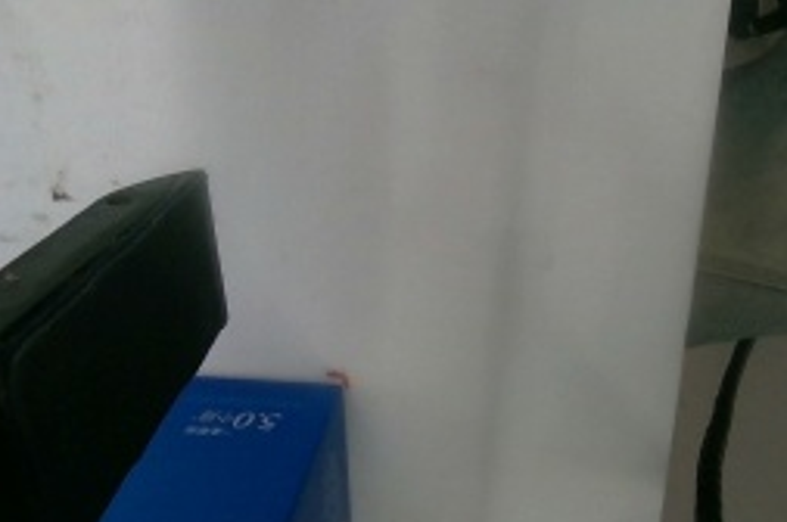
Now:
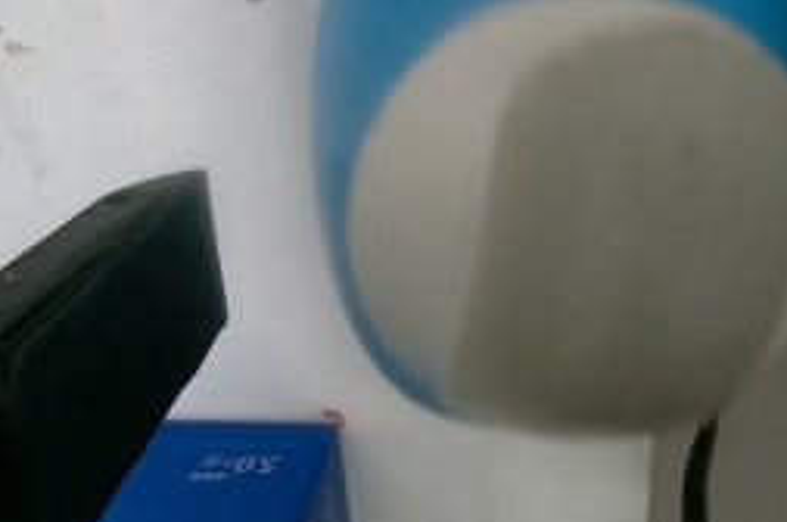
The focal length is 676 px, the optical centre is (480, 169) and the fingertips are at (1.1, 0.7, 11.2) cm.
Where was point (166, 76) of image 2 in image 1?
out of view
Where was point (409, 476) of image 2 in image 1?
[413, 444]
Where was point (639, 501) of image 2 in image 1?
[654, 491]
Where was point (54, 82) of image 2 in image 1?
[59, 0]
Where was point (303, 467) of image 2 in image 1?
[305, 428]
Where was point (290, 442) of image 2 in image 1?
[292, 401]
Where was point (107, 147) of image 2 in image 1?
[112, 74]
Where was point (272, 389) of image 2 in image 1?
[274, 344]
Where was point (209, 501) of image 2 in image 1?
[206, 457]
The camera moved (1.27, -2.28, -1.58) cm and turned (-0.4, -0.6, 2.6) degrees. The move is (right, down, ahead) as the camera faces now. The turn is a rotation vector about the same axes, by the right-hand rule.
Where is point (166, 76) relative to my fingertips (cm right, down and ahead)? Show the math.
In image 1: out of view, so can't triangulate
Depth by eye ≈ 26.1 cm
Right of the camera = (x - centre x) * depth / focal length = (166 - 480) * 26.1 / 676 = -12.1 cm
Down from the camera = (y - centre y) * depth / focal length = (76 - 169) * 26.1 / 676 = -3.6 cm
From the fingertips = (right, down, depth) - fingertips = (-12.1, -3.6, 26.1) - (1.1, 0.7, 11.2) = (-13.2, -4.3, 14.9) cm
Between the fingers? no
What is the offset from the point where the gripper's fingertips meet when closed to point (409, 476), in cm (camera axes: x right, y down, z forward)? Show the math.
In image 1: (413, 444)
Lens distortion: small
Corrected for the turn = (413, 444) rotated by (0.4, 0.6, -2.6) degrees = (433, 441)
Disparity in y = 441 - 476 = -35 px
Pixels from centre = 441 - 169 = 272 px
Depth = (focal length * move down - pixels from centre * move ahead) / disparity = (676 * (-2.28) - 272 * (-1.58)) / (-35) = (-1541.28 - (-429.76)) / (-35) = -1111.52 / (-35) = 31.8 cm
Right of the camera = (x - centre x) * depth / focal length = (409 - 480) * 31.8 / 676 = -3.3 cm
Down from the camera = (y - centre y) * depth / focal length = (476 - 169) * 31.8 / 676 = 14.4 cm
From the fingertips = (right, down, depth) - fingertips = (-3.3, 14.4, 31.8) - (1.1, 0.7, 11.2) = (-4.4, 13.7, 20.6) cm
Between the fingers? no
